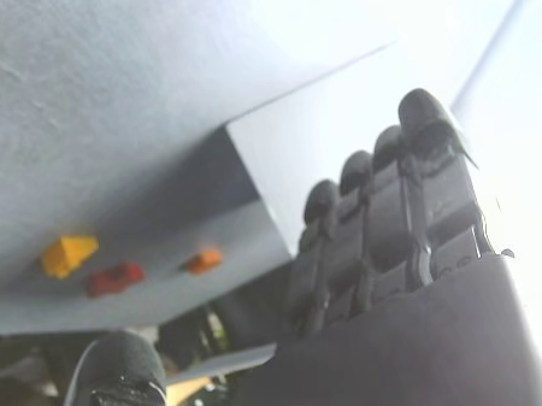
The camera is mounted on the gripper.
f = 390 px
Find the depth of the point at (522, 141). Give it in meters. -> approx. 0.403 meters
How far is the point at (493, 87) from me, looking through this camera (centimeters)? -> approx. 39.8 centimeters
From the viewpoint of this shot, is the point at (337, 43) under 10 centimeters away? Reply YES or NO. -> NO
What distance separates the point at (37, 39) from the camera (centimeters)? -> approx. 17.9 centimeters
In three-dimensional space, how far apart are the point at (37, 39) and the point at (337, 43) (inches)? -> approx. 6.6 inches
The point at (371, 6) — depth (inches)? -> approx. 9.9 inches
